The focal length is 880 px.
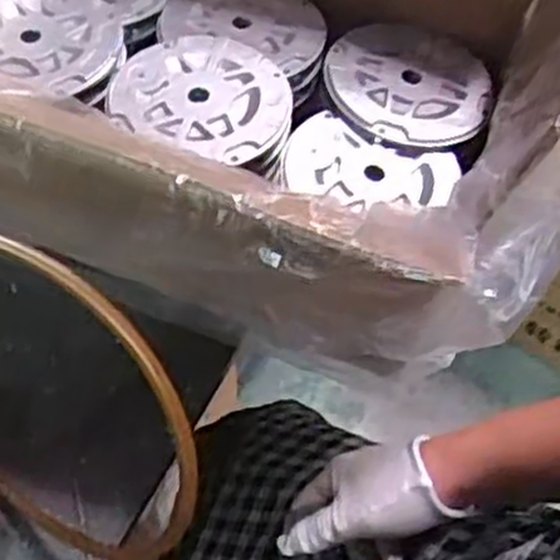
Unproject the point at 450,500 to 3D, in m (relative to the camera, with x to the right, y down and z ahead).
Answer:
(0.110, 0.143, 0.576)

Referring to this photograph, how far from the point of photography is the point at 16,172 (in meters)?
0.505

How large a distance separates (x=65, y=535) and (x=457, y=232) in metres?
0.348

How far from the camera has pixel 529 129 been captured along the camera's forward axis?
1.707ft

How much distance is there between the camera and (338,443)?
745mm

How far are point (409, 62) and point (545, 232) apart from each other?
26.5 cm

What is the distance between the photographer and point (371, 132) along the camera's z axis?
680mm

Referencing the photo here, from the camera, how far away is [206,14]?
0.737 meters

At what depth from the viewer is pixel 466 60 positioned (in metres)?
0.728

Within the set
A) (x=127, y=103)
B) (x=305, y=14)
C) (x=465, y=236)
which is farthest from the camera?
(x=305, y=14)

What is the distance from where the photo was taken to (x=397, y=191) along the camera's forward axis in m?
0.666

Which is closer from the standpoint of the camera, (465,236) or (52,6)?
(465,236)

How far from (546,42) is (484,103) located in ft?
0.216

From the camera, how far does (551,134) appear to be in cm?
48.1

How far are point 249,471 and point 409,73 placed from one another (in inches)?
13.80

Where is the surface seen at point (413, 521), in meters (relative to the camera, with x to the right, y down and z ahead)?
(0.085, 0.155, 0.569)

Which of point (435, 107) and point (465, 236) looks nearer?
point (465, 236)

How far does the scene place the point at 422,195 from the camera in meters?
0.662

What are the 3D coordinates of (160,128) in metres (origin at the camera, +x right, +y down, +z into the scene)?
(-0.089, -0.112, 0.653)

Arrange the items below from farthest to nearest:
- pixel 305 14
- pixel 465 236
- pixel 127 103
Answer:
pixel 305 14, pixel 127 103, pixel 465 236

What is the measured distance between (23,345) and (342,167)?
1.120 ft

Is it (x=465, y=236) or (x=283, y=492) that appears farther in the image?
(x=283, y=492)

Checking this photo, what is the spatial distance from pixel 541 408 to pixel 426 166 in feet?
0.701
